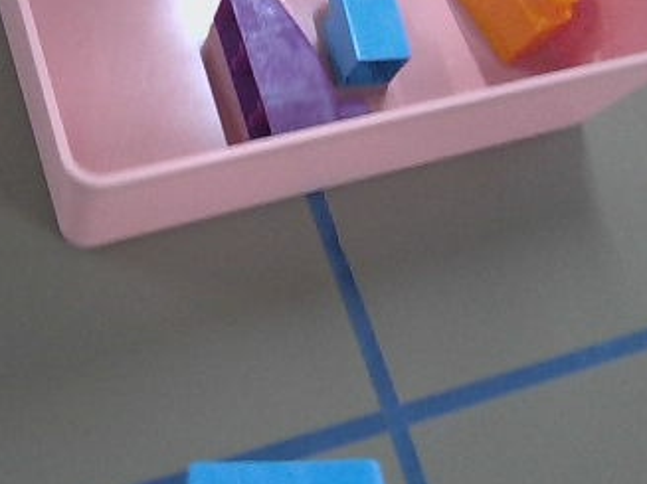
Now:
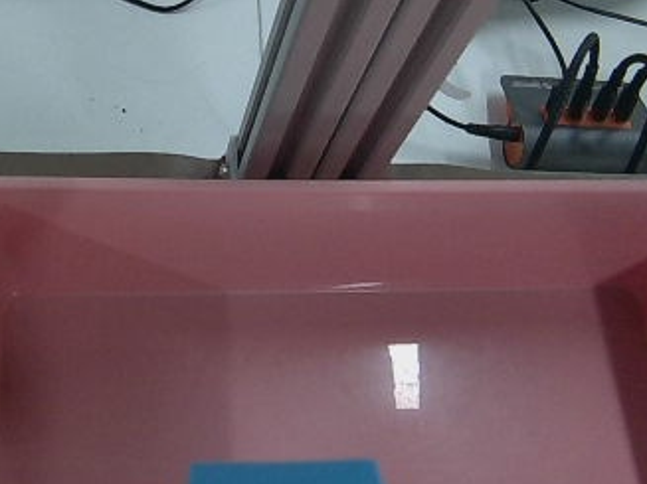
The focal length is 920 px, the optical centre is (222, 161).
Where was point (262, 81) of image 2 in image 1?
out of view
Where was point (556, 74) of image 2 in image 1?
out of view
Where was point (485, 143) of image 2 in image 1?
out of view
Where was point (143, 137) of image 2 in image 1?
out of view
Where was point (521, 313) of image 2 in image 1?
out of view
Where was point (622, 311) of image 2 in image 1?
out of view
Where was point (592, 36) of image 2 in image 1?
out of view
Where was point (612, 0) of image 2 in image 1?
out of view
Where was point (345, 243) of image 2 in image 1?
out of view
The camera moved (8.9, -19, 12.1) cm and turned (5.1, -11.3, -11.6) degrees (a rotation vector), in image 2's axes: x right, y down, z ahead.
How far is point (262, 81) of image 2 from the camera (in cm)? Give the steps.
In image 1: out of view, so can't triangulate
Depth ≈ 36.8 cm
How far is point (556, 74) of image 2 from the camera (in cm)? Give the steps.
In image 1: out of view, so can't triangulate
Depth ≈ 63.2 cm
